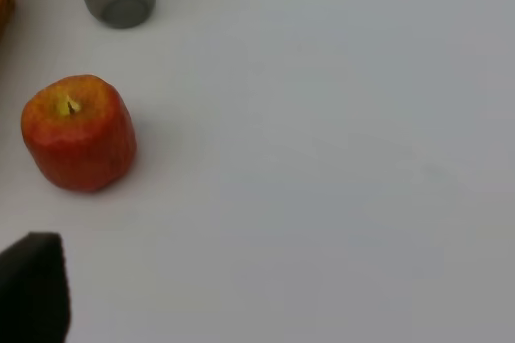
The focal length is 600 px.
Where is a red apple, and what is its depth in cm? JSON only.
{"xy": [78, 135], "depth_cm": 39.1}
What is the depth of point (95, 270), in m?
0.394
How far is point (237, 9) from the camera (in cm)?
56.3
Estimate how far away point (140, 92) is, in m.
0.496
